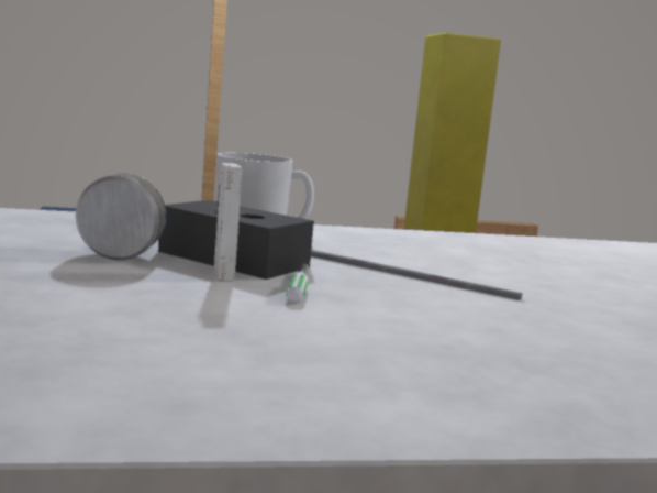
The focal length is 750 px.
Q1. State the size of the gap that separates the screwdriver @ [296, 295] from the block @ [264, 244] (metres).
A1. 0.010

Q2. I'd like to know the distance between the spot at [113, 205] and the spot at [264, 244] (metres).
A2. 0.154

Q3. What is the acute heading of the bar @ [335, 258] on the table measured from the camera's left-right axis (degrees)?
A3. 28

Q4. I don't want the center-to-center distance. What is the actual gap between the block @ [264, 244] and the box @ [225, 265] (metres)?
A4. 0.013

